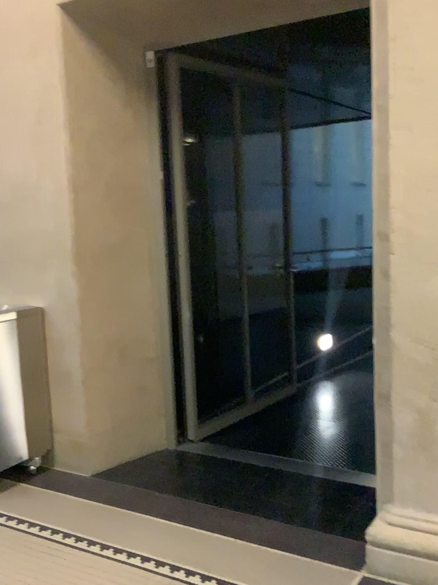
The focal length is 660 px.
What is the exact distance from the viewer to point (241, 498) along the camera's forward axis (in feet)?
11.8

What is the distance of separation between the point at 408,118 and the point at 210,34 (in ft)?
5.44

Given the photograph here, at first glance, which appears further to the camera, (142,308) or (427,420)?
(142,308)

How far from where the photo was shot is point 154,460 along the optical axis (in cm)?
413

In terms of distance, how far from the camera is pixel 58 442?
4048 millimetres

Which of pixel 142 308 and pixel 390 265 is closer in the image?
pixel 390 265

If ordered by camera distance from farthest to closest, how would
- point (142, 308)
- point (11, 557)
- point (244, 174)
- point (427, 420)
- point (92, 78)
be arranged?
point (244, 174), point (142, 308), point (92, 78), point (11, 557), point (427, 420)

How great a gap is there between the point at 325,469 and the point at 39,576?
5.61 ft

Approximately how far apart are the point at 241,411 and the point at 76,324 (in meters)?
1.57

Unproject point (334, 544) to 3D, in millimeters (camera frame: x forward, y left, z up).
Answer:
(3011, -524, -1144)

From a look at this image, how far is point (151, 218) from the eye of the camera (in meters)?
4.14

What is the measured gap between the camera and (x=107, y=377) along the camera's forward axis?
3.95m

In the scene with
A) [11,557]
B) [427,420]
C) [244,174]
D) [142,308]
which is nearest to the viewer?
[427,420]

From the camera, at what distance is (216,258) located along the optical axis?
15.0 feet

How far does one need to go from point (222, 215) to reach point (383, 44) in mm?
2127

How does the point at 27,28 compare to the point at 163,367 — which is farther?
the point at 163,367

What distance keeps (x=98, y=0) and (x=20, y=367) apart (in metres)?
2.11

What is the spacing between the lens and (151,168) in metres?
4.11

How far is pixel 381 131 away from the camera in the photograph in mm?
2718

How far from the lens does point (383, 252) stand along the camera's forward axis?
2.74 meters

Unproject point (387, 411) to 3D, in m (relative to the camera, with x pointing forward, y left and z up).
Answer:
(2.80, -0.71, -0.50)

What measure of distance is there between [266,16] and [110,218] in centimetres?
140

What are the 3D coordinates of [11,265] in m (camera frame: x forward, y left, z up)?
(4.12, 1.30, 0.17)
